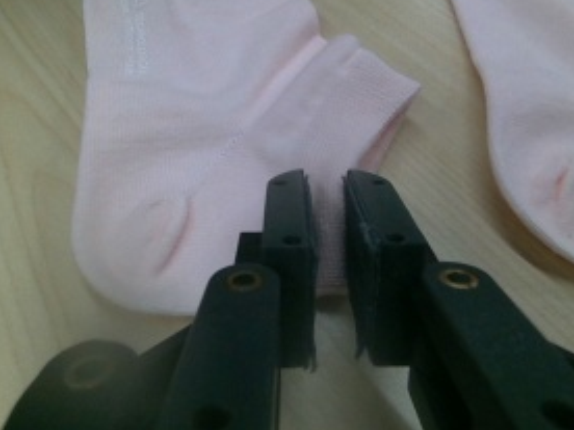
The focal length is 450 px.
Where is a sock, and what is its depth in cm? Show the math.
Location: (229, 102)
Endpoints: (85, 119), (395, 129)
Apparent span = √((395 - 85)² + (129 - 119)²) = 310 px
Actual span ≈ 8.7 cm
Distance = focal length · actual span / apparent span = 450 · 8.7 / 310 = 12.6 cm
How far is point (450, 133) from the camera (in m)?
0.134
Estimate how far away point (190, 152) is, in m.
0.114
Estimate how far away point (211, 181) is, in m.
0.107
